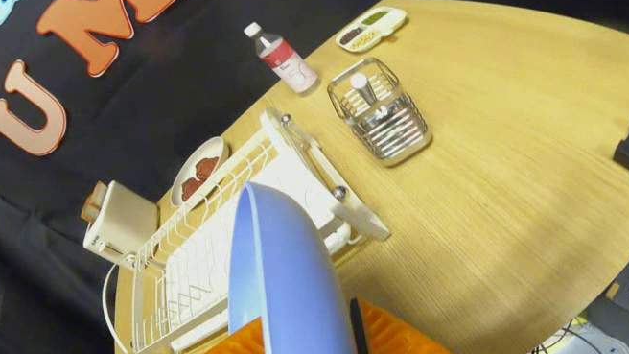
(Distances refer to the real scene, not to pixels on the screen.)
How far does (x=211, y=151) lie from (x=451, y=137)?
0.551 m

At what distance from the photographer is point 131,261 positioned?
0.600 m

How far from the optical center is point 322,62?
2.071 feet

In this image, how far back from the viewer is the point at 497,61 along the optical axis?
1.065 ft

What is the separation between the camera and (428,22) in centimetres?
47.8

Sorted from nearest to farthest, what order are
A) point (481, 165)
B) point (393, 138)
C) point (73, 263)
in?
point (481, 165), point (393, 138), point (73, 263)

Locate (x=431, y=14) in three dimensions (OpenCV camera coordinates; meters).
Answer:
(0.218, -0.348, 0.485)

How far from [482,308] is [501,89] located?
0.265 meters

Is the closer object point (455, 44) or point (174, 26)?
point (455, 44)

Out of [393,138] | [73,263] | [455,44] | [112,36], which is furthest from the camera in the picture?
[73,263]

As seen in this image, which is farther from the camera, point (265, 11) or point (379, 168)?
point (265, 11)

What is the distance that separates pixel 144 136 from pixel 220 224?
49.3cm

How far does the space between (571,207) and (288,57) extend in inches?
19.54

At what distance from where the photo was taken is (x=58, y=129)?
2.247ft

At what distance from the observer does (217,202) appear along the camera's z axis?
0.549 metres

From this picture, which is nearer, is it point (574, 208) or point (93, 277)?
point (574, 208)

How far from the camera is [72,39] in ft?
1.841

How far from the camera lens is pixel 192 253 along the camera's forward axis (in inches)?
19.67

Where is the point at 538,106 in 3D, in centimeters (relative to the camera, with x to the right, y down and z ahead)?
(22.9, -8.2, 25.5)

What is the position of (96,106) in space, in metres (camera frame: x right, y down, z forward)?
(-0.606, -0.223, 0.697)

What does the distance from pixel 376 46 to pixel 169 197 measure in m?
0.632

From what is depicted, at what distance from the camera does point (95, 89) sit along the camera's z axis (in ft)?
2.195

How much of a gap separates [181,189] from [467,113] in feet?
1.989
